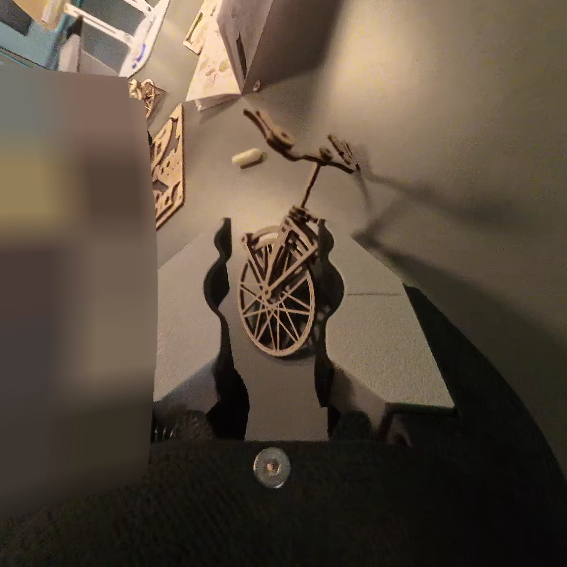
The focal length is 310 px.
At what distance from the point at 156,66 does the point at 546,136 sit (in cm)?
62.5

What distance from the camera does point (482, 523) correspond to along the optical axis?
49 millimetres

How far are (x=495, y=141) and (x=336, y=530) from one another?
0.477 feet

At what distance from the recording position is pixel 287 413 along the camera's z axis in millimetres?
174

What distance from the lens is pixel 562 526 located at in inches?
2.07

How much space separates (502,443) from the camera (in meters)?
0.061

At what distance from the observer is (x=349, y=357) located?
7.5 cm

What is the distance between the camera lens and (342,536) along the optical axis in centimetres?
4.8

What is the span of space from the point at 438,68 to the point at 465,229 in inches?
3.46

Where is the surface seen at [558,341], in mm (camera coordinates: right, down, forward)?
(87, 17, 105)

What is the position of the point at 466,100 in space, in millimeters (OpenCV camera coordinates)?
(83, -85, 137)

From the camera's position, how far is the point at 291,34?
0.804 ft

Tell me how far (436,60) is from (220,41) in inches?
10.19

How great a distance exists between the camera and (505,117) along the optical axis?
125mm

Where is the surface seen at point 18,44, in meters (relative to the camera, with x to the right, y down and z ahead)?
(-1.933, -1.752, 2.047)

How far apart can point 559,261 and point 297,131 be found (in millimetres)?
169

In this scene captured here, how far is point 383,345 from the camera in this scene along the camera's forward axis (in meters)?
0.078

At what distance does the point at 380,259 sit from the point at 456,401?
0.306ft
